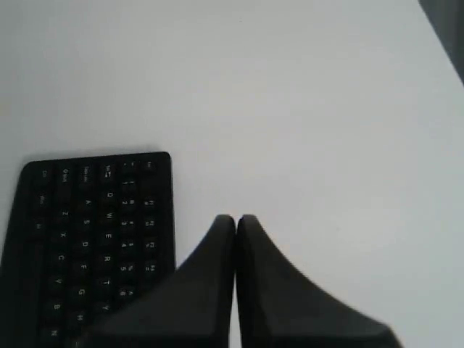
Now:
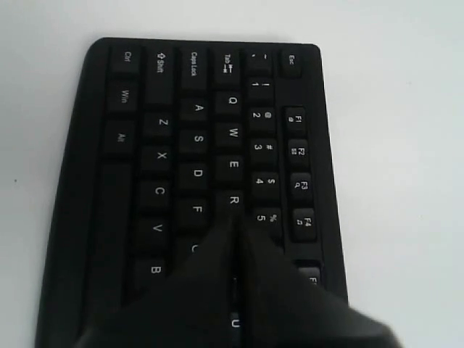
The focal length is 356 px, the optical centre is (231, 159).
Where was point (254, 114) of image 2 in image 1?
[123, 202]
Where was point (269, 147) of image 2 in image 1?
[131, 222]
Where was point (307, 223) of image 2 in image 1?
[152, 269]
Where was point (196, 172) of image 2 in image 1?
[84, 244]
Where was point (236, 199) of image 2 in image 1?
[108, 258]
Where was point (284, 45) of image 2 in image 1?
[145, 154]
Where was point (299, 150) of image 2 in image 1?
[150, 222]
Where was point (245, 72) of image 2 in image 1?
[119, 175]
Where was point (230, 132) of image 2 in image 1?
[107, 215]
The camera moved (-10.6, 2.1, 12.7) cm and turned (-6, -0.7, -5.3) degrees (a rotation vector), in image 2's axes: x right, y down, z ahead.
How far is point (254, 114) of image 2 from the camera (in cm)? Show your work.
In image 1: (123, 202)
Lens distortion: small
With the camera's turn undone = (123, 202) rotated by (6, 0.7, 5.3) degrees = (127, 155)
Disparity in x = 127 - 254 = -127 px
Pixels from centre = 127 - 231 = -104 px
Depth = (focal length × move right - pixels from centre × move ahead) / disparity = (356 × (-10.6) - (-104) × 12.7) / (-127) = (-3773.6 - (-1320.8)) / (-127) = -2452.8 / (-127) = 19.3 cm
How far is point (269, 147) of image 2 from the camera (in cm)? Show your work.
In image 1: (131, 222)
Lens distortion: small
With the camera's turn undone = (131, 222) rotated by (6, 0.7, 5.3) degrees = (133, 175)
Disparity in x = 133 - 269 = -136 px
Pixels from centre = 133 - 231 = -98 px
Depth = (focal length × move right - pixels from centre × move ahead) / disparity = (356 × (-10.6) - (-98) × 12.7) / (-136) = (-3773.6 - (-1244.6)) / (-136) = -2529 / (-136) = 18.6 cm
